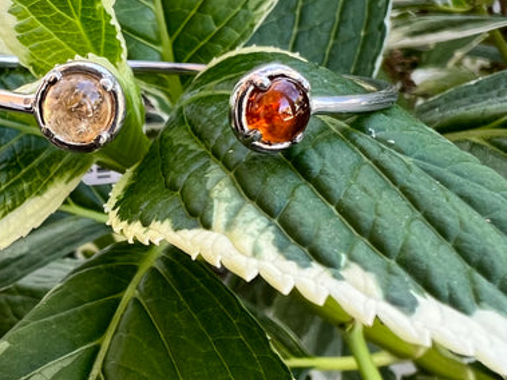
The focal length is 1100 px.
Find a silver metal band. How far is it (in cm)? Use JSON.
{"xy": [27, 101], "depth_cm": 12.7}
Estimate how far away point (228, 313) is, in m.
0.141
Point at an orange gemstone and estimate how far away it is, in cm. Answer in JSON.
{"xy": [277, 111], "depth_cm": 11.7}
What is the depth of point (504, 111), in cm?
17.2
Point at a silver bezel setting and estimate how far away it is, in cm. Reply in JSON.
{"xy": [102, 83], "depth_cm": 12.6}
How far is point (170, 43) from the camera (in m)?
0.157
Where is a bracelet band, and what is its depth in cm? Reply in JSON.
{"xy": [103, 109], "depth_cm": 12.7}
